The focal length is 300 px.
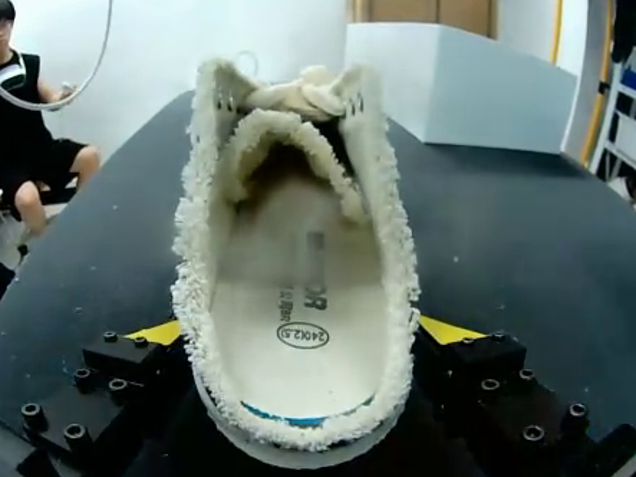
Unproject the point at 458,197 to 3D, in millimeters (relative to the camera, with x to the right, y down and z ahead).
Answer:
(118, -32, 233)

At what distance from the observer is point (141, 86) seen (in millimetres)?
1239

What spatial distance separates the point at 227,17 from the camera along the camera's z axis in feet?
3.636

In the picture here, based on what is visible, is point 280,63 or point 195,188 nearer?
point 195,188

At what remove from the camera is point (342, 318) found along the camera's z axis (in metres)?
0.107

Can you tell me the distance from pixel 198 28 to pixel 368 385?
1.580 m

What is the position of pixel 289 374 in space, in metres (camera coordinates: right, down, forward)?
(-0.008, 0.041, 0.085)

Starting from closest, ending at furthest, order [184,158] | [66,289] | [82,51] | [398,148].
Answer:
1. [66,289]
2. [184,158]
3. [398,148]
4. [82,51]

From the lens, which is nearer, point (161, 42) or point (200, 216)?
point (200, 216)

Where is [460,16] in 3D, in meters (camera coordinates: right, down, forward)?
(0.729, -1.076, 1.083)

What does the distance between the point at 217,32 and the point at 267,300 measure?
1.511 meters

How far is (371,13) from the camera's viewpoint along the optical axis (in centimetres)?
105.9

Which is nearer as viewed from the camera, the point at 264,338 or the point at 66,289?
the point at 264,338

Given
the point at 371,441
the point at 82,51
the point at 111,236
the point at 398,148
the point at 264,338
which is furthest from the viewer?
the point at 82,51

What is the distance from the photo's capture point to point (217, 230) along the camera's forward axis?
110mm

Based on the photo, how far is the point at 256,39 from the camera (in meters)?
1.196

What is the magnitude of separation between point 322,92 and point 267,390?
16.0 cm

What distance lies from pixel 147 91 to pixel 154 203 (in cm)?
149.6

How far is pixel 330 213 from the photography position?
0.152 metres

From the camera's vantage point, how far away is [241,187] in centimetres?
14.0

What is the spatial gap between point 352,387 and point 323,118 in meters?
0.147

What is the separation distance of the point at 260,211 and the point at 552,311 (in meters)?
0.177

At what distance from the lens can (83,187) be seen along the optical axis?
0.219 meters
